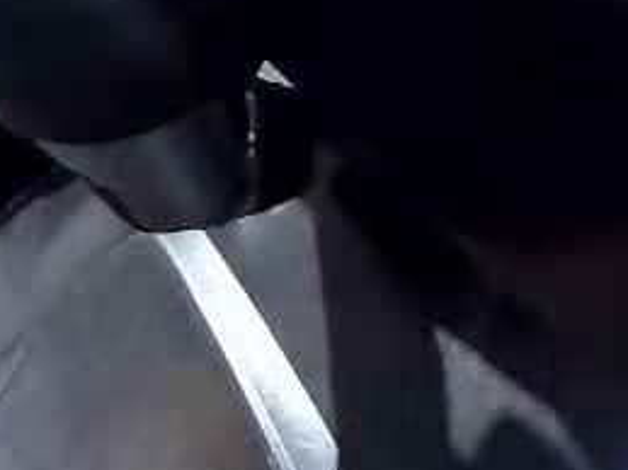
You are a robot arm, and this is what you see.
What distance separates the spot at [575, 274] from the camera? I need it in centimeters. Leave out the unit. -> 7.6
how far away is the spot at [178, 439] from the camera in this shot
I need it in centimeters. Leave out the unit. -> 14.8
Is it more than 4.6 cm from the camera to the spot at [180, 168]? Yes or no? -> Yes
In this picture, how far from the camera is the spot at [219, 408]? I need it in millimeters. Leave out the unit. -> 144
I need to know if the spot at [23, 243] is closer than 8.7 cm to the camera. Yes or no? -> No
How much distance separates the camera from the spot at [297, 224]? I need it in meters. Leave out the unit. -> 0.143
